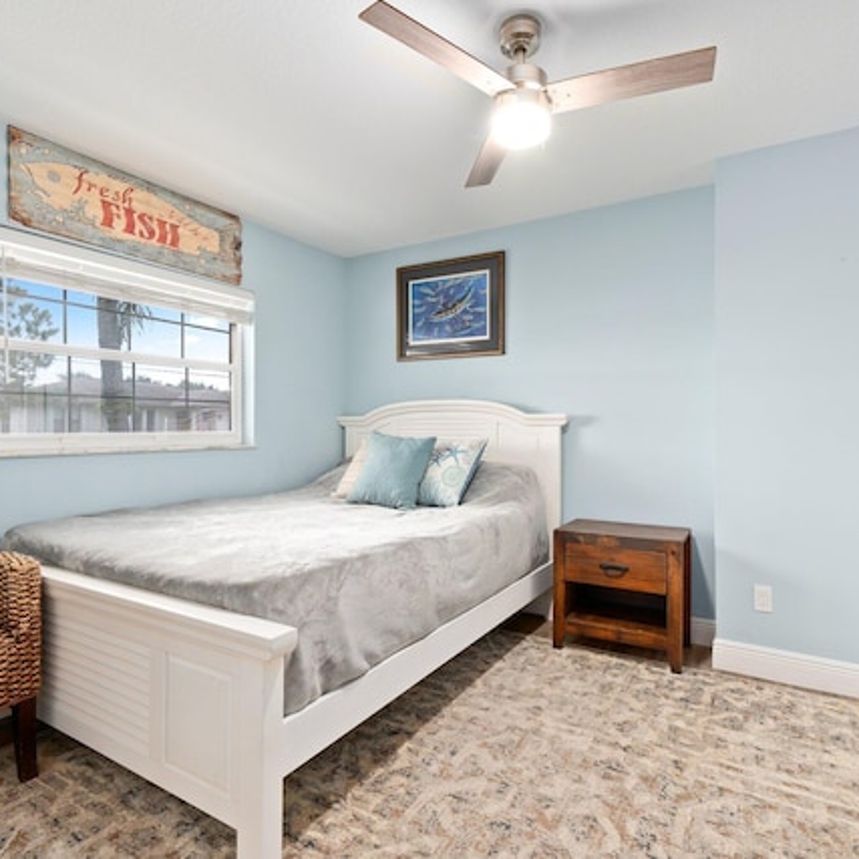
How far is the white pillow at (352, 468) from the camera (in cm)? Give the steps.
Edges: (367, 437), (335, 499)
Actual span ≈ 38.6 cm
Span in pixels = √((367 − 335)² + (499 − 437)²) = 70 px
Focal length ≈ 580 px
Distance = focal length × actual span / span in pixels = 580 × 38.6 / 70 = 319.8 cm
